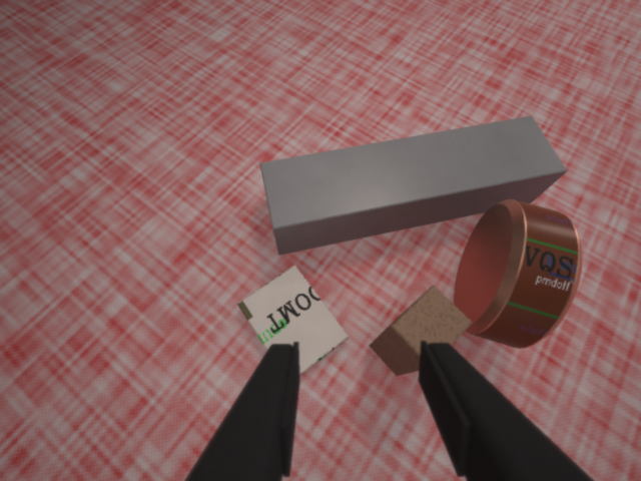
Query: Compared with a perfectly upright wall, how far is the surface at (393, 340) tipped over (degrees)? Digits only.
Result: 0
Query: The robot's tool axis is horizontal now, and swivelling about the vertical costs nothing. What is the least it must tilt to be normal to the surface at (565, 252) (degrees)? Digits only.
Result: 86
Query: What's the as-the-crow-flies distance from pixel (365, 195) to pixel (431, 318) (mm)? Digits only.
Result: 94
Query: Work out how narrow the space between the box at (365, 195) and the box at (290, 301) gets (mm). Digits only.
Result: 14
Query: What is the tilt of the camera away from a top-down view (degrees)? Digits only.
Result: 25
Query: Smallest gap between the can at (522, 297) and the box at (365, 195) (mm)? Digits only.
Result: 16
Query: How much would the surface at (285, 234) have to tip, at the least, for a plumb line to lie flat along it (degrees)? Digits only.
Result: 0
